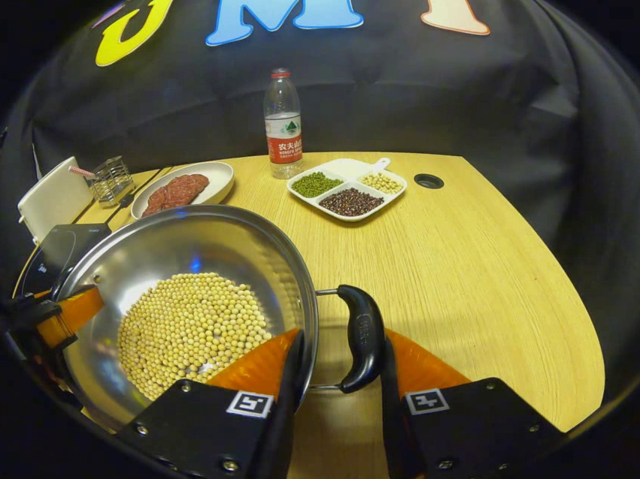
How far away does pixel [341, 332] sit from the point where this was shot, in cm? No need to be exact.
Pixel [341, 332] sits about 20 centimeters away.
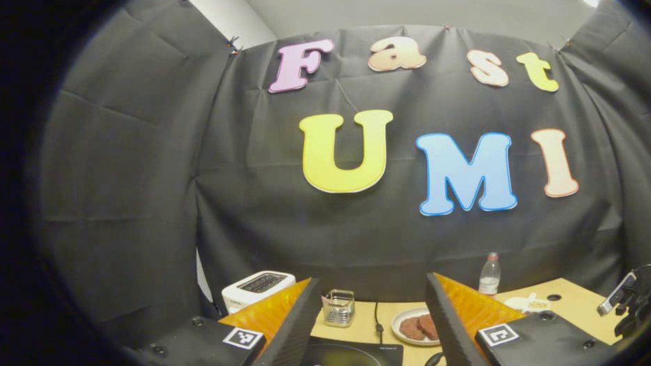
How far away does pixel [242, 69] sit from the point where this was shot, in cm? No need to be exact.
Pixel [242, 69] sits about 106 centimeters away.
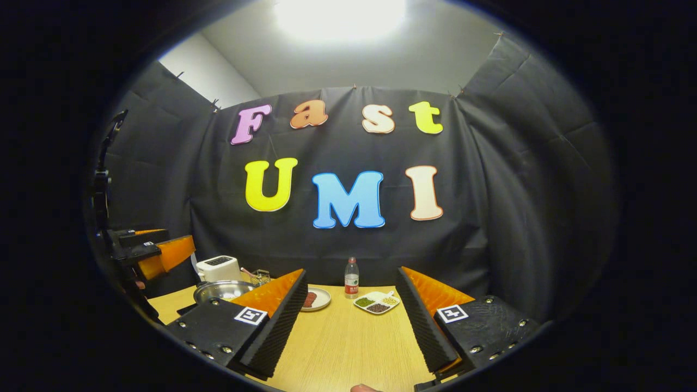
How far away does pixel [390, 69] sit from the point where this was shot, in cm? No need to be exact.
Pixel [390, 69] sits about 176 centimeters away.
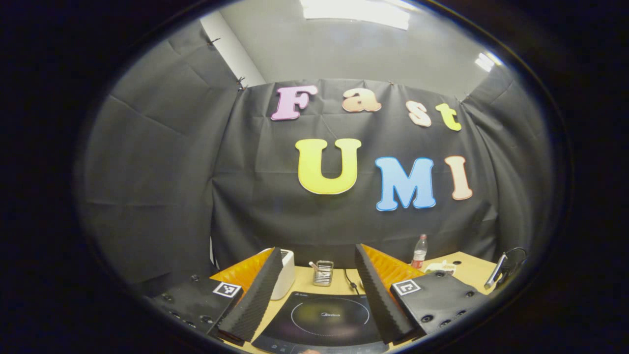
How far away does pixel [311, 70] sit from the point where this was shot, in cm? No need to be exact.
Pixel [311, 70] sits about 201 centimeters away.
